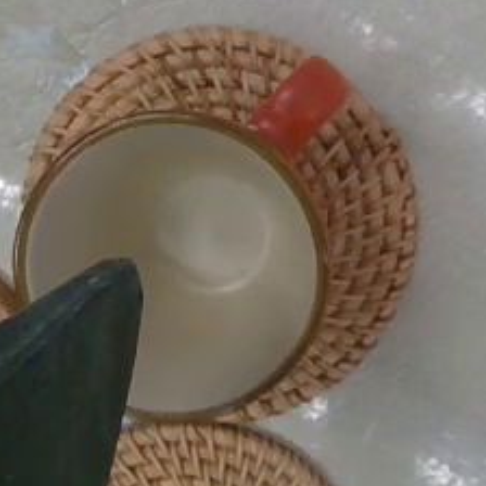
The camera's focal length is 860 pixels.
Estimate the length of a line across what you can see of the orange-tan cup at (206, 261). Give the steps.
True size ≈ 6.2 cm
Edge pixels: (159, 112), (251, 399)
Size in the image = √((251 − 159)² + (399 − 112)²) = 301 px
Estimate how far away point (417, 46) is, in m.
0.229
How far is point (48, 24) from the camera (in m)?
0.232
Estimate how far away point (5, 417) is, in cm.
9.1
